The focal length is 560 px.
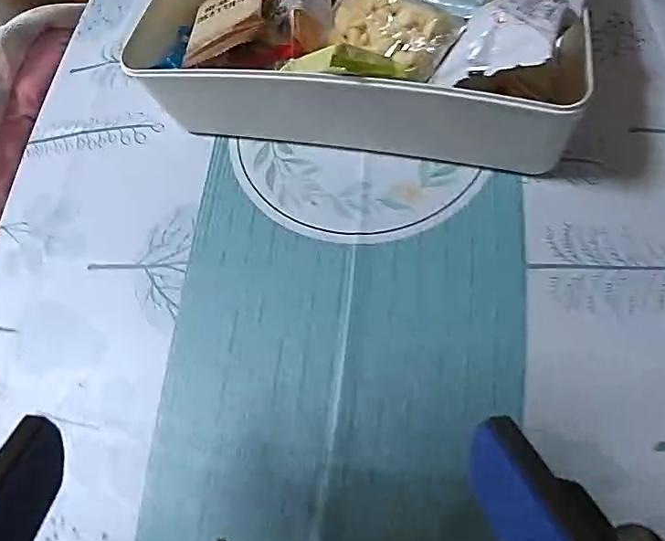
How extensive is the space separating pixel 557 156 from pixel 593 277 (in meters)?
0.08

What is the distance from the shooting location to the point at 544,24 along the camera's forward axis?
10.68 inches

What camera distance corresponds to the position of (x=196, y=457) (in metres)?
0.33

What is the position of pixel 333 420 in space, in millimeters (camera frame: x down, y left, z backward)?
(88, -2, -323)

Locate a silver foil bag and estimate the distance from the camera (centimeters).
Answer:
(516, 36), 26.8 centimeters

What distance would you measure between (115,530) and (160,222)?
22.0 cm

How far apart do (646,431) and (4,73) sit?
0.82 m

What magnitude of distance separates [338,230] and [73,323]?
0.20 meters

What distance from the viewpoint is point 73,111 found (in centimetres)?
46.1

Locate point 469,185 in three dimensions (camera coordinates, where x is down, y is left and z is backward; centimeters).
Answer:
(-5.6, -9.3, -36.5)

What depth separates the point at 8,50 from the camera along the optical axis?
0.65 metres

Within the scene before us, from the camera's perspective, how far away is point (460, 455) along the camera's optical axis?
30.3 cm

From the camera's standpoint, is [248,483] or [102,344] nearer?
[248,483]

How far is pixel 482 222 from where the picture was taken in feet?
1.16

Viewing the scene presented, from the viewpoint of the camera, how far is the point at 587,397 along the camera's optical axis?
0.990 feet

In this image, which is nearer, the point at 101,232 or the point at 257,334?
the point at 257,334

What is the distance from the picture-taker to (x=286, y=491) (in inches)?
12.22
